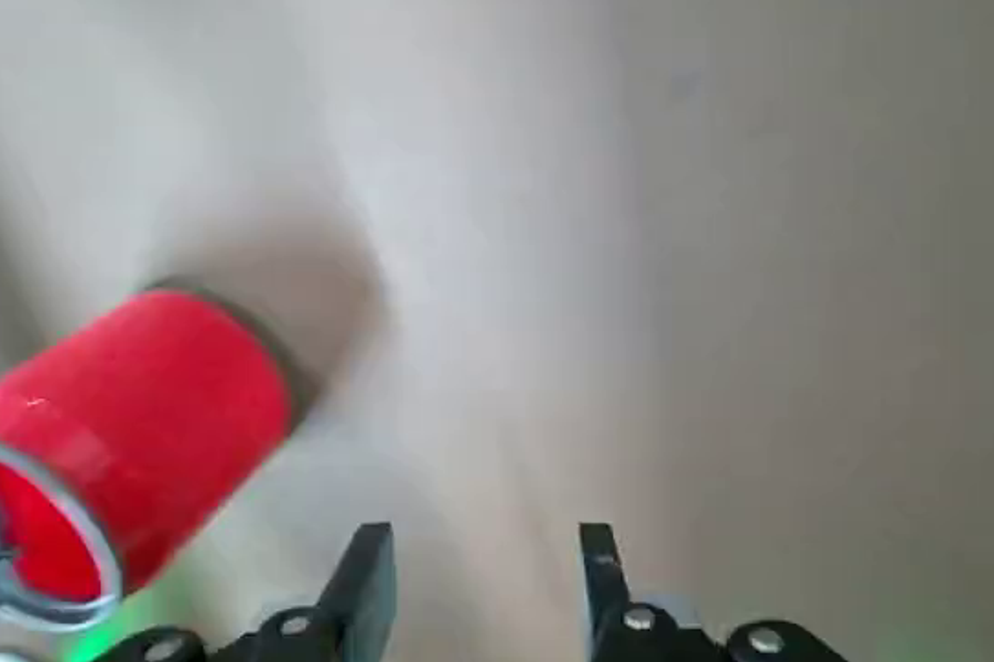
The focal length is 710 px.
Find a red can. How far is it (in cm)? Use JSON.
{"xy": [108, 447], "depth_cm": 45.3}
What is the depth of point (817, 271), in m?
0.456
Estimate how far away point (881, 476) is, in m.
0.510
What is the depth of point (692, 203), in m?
0.456
